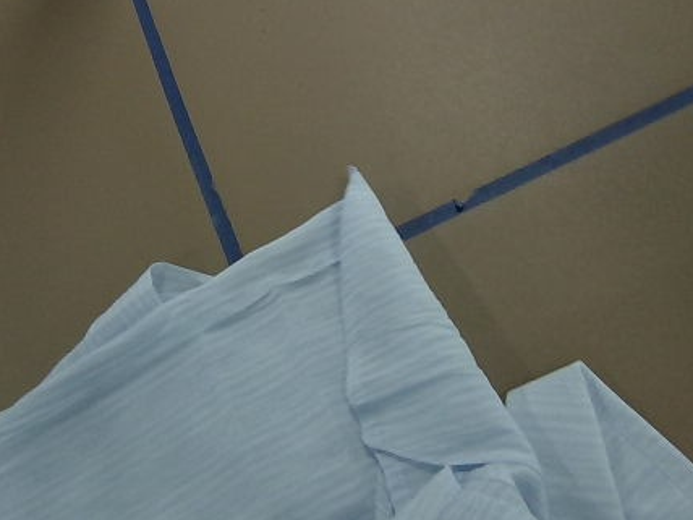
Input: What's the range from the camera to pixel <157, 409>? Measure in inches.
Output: 15.3 inches
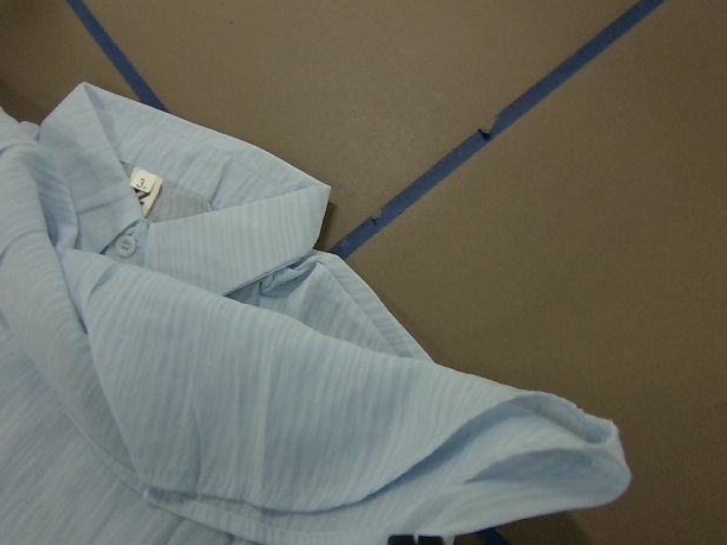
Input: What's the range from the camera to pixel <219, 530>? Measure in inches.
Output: 9.3 inches
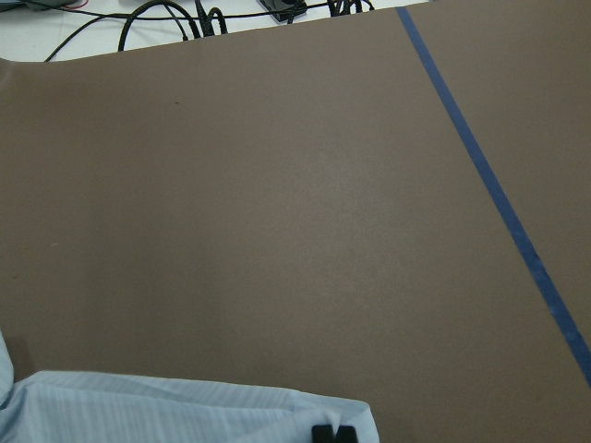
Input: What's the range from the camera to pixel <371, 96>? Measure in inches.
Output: 13.8 inches
